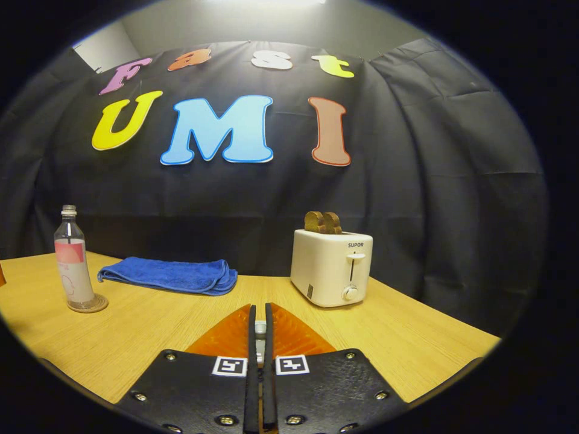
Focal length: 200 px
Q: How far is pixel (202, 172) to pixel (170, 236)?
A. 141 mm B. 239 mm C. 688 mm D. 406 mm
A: B. 239 mm
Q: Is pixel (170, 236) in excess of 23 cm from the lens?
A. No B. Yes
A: B. Yes
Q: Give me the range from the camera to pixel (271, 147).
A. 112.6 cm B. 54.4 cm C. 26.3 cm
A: B. 54.4 cm
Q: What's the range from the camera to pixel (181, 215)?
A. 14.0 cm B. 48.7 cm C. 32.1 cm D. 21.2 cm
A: B. 48.7 cm
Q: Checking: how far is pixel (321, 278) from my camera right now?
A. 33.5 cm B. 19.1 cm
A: A. 33.5 cm
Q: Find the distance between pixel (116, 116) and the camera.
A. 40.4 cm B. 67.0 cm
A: A. 40.4 cm
